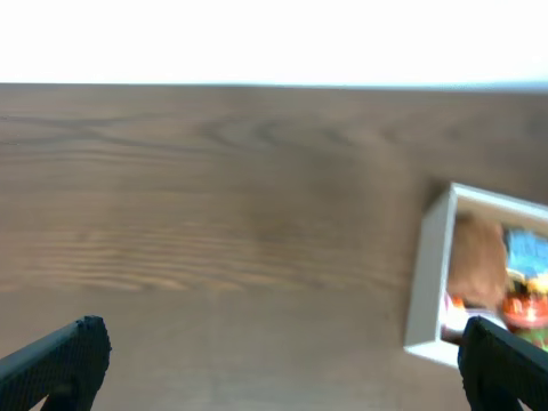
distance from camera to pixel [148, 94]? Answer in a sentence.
The picture puts pixel [148, 94] at a depth of 627 mm.
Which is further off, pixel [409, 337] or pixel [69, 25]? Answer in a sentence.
Measured from the camera, the farther of pixel [409, 337] and pixel [69, 25] is pixel [69, 25].
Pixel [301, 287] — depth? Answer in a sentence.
From the viewpoint of this photo, pixel [301, 287] is 490 mm away.
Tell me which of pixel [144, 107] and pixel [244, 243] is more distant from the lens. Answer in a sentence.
In terms of distance to the camera, between pixel [144, 107] and pixel [244, 243] the larger belongs to pixel [144, 107].
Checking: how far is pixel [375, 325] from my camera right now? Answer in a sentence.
From the lens, pixel [375, 325] is about 470 mm away.
